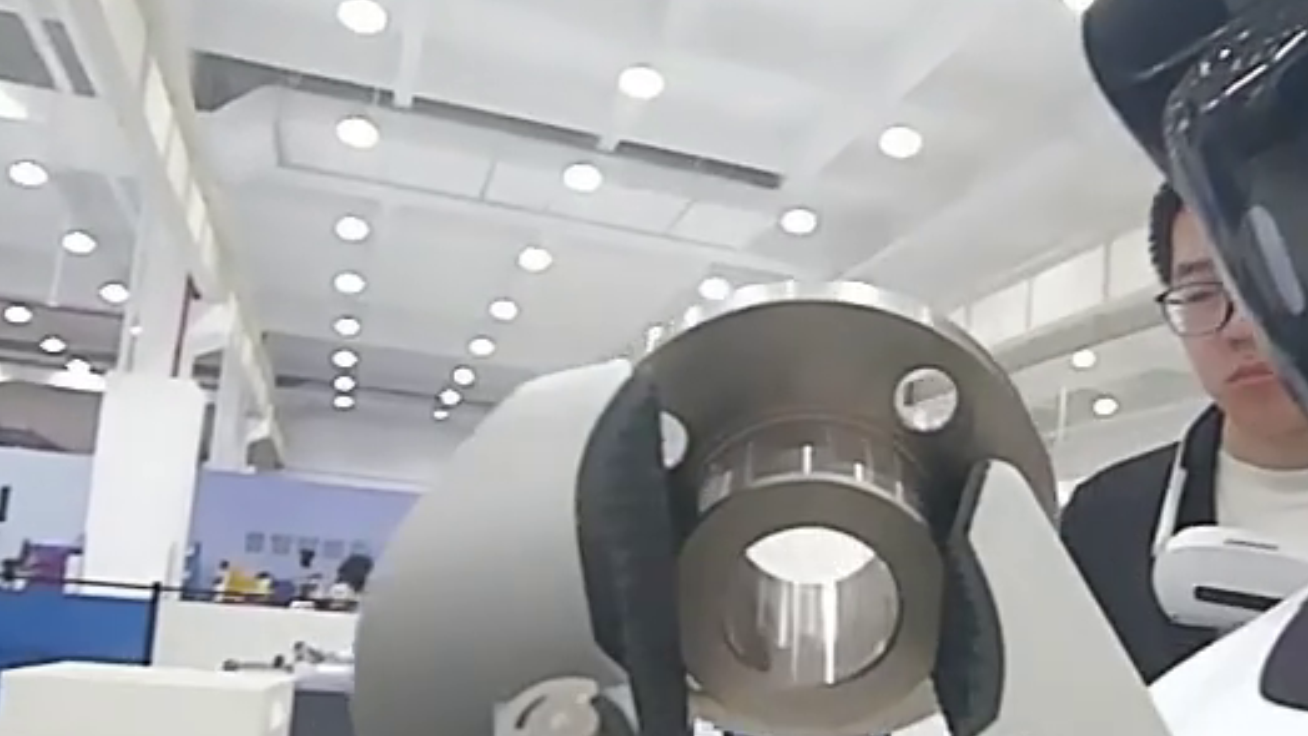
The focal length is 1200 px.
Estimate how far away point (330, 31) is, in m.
6.636
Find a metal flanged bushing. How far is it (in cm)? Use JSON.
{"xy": [839, 422], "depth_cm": 13.6}
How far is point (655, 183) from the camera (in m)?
7.882
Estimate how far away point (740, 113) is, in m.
7.167
